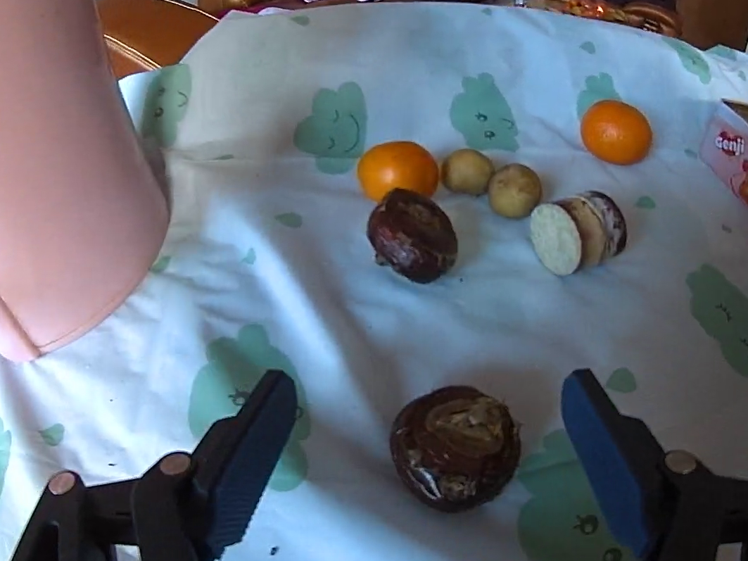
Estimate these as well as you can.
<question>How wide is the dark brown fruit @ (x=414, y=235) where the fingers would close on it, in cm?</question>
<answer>3.7 cm</answer>
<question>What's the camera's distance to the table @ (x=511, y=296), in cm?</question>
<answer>17.5 cm</answer>
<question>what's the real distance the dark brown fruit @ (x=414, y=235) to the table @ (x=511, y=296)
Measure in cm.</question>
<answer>4.9 cm</answer>
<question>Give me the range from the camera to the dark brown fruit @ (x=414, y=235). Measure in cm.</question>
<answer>16.0 cm</answer>
